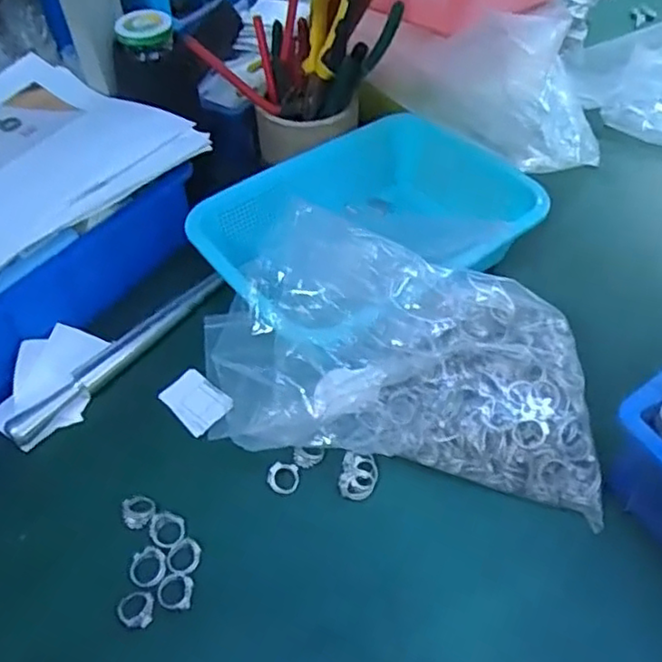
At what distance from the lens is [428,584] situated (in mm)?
419

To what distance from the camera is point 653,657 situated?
0.392 metres

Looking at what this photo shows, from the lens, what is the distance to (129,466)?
1.604ft

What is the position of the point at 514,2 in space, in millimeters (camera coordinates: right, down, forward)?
(193, -345, 696)

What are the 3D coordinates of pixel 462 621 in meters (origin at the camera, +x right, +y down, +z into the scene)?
(0.080, 0.179, 0.407)

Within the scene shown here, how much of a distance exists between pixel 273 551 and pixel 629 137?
565 mm

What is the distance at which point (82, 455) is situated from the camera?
0.498 meters

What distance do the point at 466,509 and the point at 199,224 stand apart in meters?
0.302

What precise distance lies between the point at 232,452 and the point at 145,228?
21.8cm

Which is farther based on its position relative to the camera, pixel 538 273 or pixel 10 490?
pixel 538 273

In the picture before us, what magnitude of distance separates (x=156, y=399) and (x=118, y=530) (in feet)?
0.353

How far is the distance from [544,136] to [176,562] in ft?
1.591

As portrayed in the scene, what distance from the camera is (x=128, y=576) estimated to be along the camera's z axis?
1.397 ft

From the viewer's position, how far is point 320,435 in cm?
44.6

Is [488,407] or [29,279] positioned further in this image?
[29,279]

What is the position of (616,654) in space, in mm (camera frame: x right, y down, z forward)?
(171, 193, 396)

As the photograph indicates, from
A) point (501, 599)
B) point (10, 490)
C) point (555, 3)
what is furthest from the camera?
point (555, 3)

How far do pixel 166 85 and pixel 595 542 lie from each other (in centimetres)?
51.0

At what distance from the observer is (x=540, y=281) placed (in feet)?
1.998

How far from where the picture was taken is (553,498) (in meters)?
0.442

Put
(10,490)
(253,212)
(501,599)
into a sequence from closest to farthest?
(501,599) → (10,490) → (253,212)

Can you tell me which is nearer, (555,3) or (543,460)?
(543,460)

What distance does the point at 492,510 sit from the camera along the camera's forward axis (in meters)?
0.445
